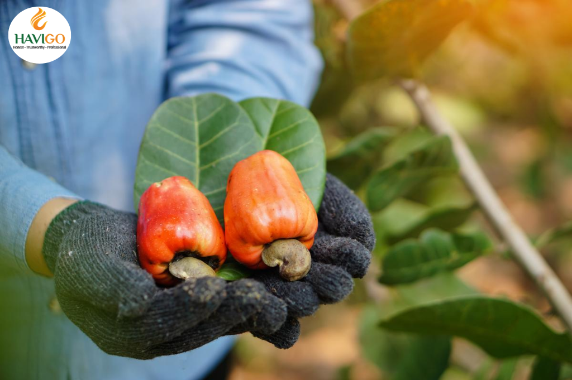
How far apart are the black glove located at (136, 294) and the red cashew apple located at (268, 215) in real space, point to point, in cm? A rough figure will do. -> 11 cm
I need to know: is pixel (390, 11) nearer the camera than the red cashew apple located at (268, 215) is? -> No
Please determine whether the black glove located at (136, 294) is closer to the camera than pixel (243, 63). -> Yes
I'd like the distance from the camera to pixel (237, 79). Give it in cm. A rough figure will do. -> 70 cm
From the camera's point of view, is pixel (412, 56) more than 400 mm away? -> Yes
